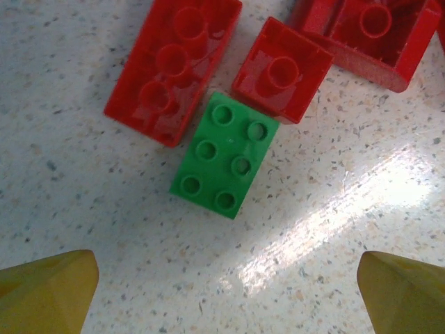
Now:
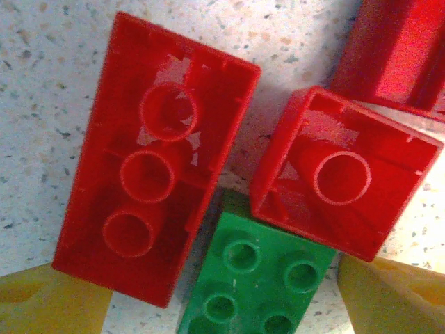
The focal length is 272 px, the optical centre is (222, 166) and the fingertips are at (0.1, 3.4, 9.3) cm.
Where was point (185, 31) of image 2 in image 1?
out of view
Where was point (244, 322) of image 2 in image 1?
[221, 162]
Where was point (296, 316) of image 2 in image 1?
[254, 163]
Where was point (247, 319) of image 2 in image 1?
[223, 160]
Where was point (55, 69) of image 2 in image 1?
[113, 5]
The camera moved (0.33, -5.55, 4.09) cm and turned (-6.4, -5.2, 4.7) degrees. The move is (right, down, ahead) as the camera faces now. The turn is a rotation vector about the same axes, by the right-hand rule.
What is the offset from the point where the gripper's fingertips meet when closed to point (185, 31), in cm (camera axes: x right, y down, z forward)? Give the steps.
Same point in image 1: out of view, so can't triangulate
Depth ≈ 7.6 cm
Right of the camera = (x - centre x) * depth / focal length = (185 - 222) * 7.6 / 272 = -1.0 cm
Down from the camera = (y - centre y) * depth / focal length = (31 - 166) * 7.6 / 272 = -3.8 cm
From the fingertips = (right, down, depth) - fingertips = (-1.0, -3.8, 7.6) - (0.1, 3.4, 9.3) = (-1.1, -7.2, -1.7) cm
Would closing now pinch that exact spot? no
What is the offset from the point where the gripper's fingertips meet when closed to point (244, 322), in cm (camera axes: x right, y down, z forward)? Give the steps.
Same point in image 1: (221, 162)
Lens distortion: small
Without the rotation = (221, 162) rotated by (6.4, 5.2, -4.7) degrees = (244, 130)
Shift in y = 130 - 322 = -192 px
Pixels from centre = 130 - 166 = -36 px
Depth = (focal length * move down - pixels from centre * move ahead) / shift = (272 * (-5.55) - (-36) * 4.09) / (-192) = (-1509.6 - (-147.24)) / (-192) = -1362.36 / (-192) = 7.1 cm
Right of the camera = (x - centre x) * depth / focal length = (244 - 222) * 7.1 / 272 = 0.6 cm
Down from the camera = (y - centre y) * depth / focal length = (322 - 166) * 7.1 / 272 = 4.1 cm
From the fingertips = (right, down, depth) - fingertips = (0.6, 4.1, 7.1) - (0.1, 3.4, 9.3) = (0.5, 0.7, -2.2) cm
Would closing now pinch that exact spot? yes
